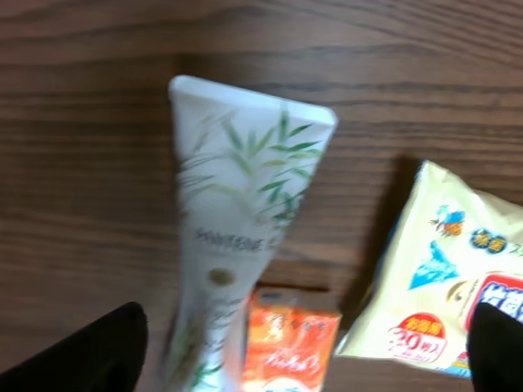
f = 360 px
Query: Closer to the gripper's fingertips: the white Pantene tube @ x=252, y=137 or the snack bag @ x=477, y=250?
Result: white Pantene tube
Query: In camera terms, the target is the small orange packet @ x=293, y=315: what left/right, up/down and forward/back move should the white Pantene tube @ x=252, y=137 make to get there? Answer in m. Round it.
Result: 0.02 right, 0.09 down, 0.04 forward
